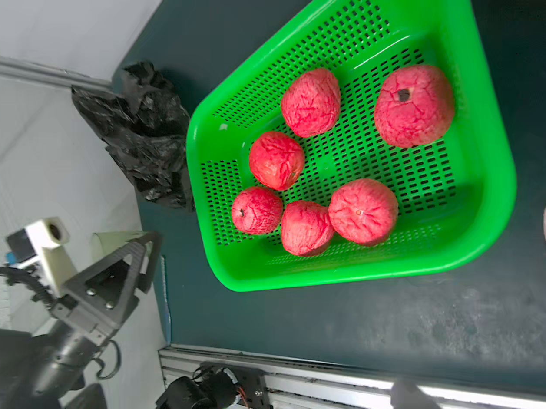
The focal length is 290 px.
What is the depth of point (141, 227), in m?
0.84
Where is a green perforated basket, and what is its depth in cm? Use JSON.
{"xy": [497, 159], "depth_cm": 21.1}
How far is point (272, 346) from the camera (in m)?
0.51
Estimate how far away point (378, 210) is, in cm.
30.1
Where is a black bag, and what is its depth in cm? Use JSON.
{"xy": [140, 132], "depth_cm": 53.9}
